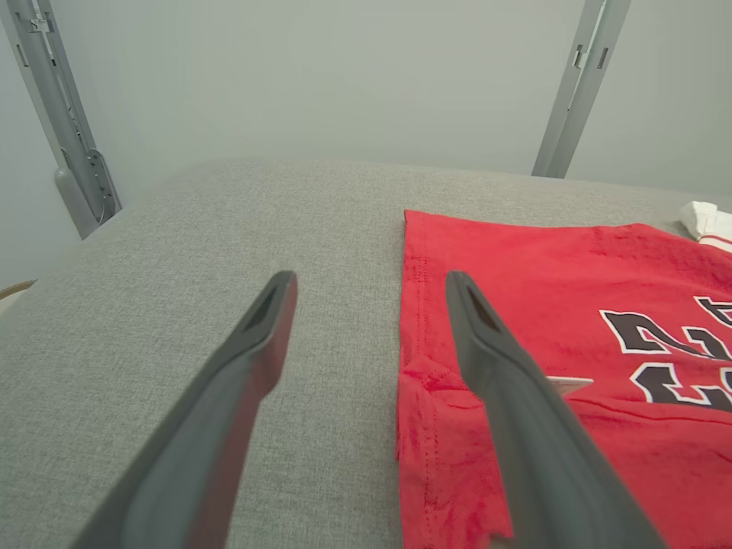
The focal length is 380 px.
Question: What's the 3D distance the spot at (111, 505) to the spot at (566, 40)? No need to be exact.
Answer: approx. 33 inches

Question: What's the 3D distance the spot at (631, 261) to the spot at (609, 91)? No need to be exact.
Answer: approx. 22 inches

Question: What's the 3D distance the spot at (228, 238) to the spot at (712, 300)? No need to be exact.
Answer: approx. 15 inches

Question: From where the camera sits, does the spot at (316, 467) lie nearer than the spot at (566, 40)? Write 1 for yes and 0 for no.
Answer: 1

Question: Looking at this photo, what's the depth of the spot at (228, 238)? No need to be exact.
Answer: approx. 13 inches

